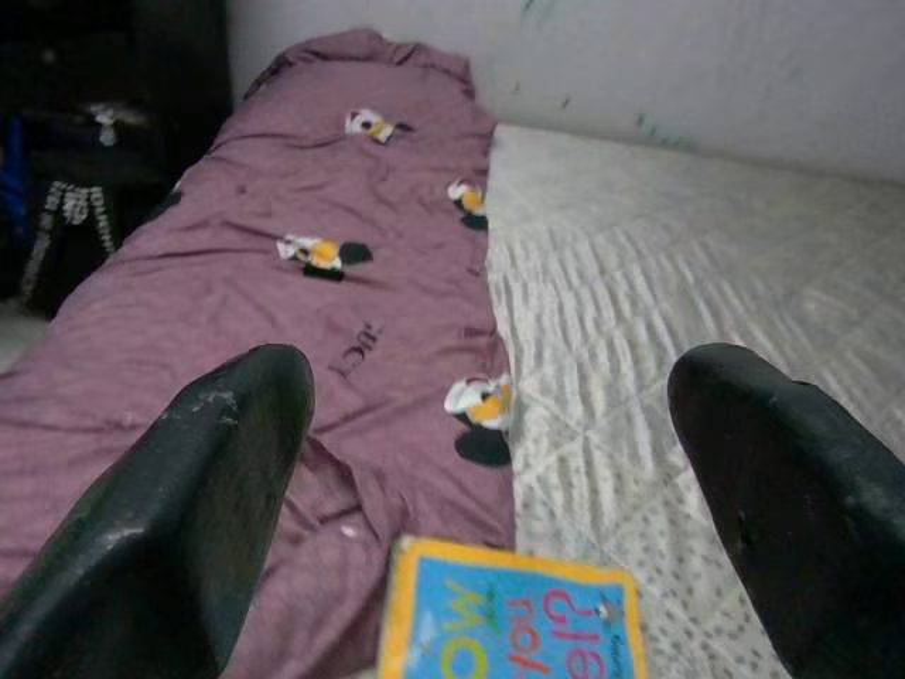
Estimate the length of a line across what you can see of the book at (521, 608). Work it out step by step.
Real span ≈ 18.6 cm
Edge pixels: (386, 608), (638, 608)
Span in pixels = 638 - 386 = 252 px
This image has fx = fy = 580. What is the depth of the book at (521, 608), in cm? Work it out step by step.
Distance = focal length · real span / span in pixels = 580 · 18.6 / 252 = 42.8 cm
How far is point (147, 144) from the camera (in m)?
1.080
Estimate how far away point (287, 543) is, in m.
0.400
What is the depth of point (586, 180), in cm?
114.3
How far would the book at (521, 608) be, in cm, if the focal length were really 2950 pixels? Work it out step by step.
Distance = focal length · real span / span in pixels = 2950 · 18.6 / 252 = 217.7 cm
